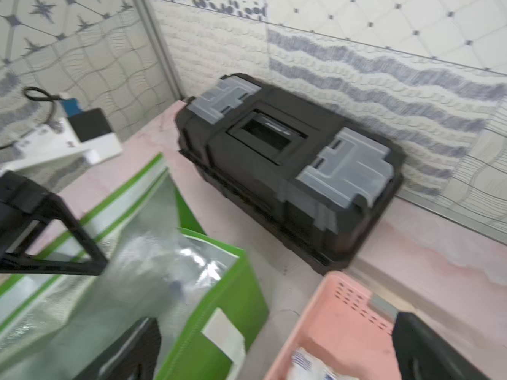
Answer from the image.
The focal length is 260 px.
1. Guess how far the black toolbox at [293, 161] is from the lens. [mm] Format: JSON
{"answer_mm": 389}
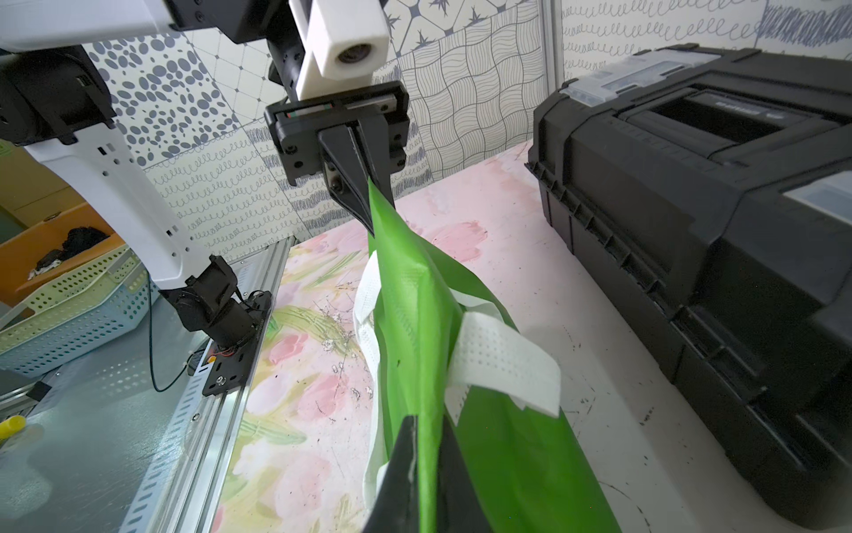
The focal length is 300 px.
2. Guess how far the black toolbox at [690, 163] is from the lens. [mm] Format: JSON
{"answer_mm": 201}
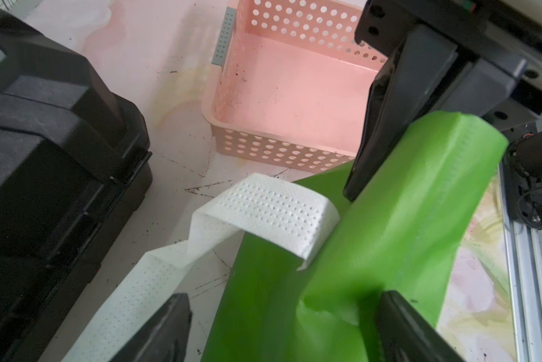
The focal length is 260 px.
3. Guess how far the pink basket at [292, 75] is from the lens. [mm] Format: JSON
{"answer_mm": 388}
